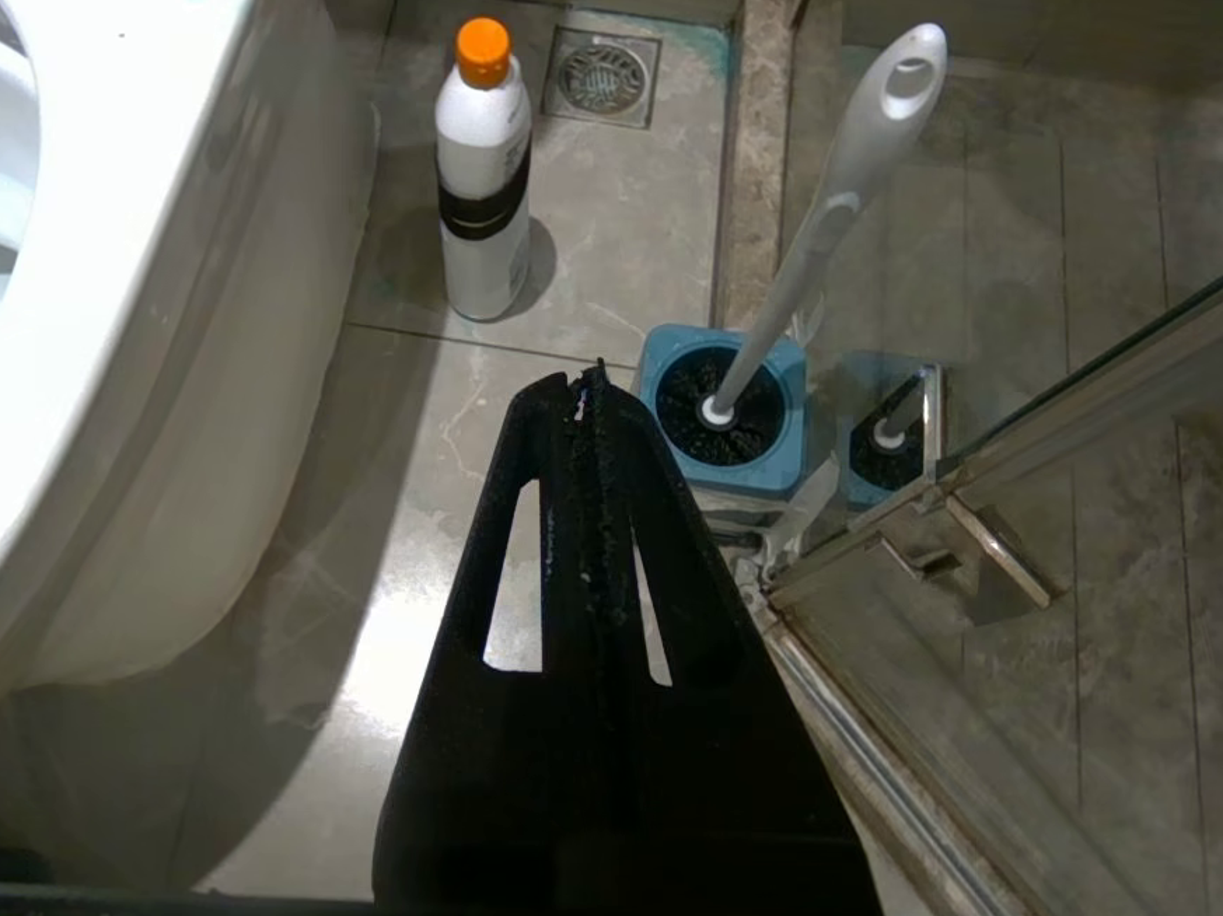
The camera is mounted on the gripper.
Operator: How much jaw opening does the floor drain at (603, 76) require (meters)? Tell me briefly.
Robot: Probably around 0.100 m.
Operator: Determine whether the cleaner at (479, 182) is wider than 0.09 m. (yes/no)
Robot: No.
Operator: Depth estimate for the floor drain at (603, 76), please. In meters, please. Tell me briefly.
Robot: That's 0.843 m.
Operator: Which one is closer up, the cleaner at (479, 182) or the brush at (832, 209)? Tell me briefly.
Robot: The closer one is the brush.
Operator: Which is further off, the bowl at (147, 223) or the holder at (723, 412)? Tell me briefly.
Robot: The holder is further away.
